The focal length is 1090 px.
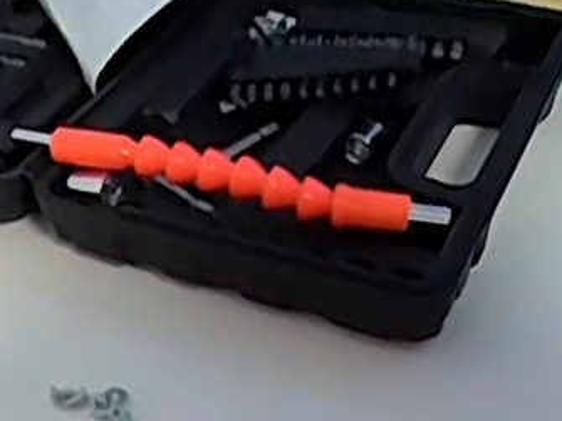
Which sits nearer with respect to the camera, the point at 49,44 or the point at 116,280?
the point at 116,280

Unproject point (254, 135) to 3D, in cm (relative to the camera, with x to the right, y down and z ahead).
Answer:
(-1.2, -3.3, 48.2)

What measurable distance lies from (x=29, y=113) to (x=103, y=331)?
0.168 metres

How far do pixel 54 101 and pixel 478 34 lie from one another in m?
0.201

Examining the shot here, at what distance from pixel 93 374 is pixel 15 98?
0.189 meters

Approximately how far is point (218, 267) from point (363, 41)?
16.9 centimetres

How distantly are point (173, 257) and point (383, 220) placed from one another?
0.077 meters

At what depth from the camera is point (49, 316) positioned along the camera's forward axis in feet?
1.313

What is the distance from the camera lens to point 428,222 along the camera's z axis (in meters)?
0.403

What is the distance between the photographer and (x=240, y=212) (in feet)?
1.358

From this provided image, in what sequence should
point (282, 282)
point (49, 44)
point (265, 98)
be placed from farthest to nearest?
point (49, 44), point (265, 98), point (282, 282)

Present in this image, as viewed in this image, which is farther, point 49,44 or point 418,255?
point 49,44

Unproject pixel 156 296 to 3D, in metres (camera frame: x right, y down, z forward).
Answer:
(-0.047, 0.033, 0.415)

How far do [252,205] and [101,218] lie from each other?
5.8cm

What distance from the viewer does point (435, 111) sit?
512mm

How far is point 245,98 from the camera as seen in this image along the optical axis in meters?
0.484

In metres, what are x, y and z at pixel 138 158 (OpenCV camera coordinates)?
(-0.054, -0.020, 0.413)

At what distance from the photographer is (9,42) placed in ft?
1.804

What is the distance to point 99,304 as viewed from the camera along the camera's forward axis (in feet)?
1.339

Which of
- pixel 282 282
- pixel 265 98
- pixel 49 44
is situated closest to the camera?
pixel 282 282

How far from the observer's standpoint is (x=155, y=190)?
0.434 meters

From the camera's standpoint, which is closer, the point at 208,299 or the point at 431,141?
the point at 208,299

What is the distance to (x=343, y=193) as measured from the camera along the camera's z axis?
40.3 cm
